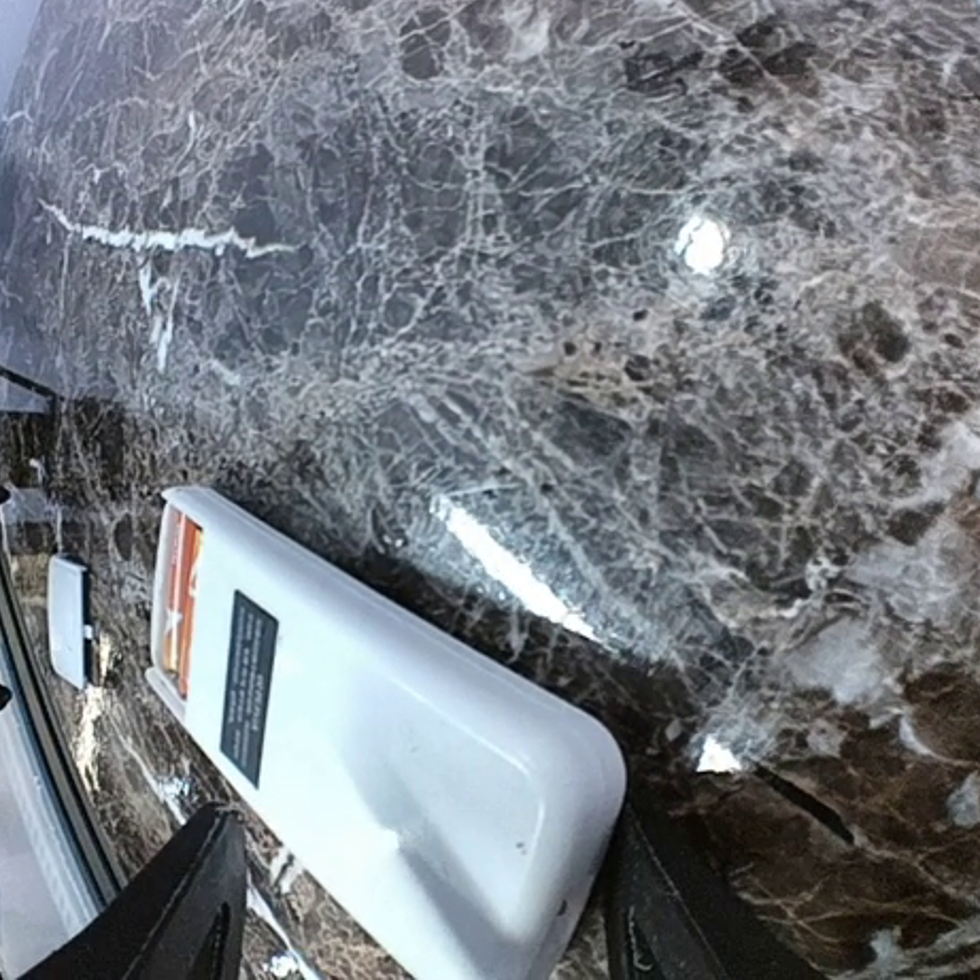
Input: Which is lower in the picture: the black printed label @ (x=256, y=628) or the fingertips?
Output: The fingertips.
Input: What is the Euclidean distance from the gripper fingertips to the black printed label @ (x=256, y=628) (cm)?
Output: 5.6cm.
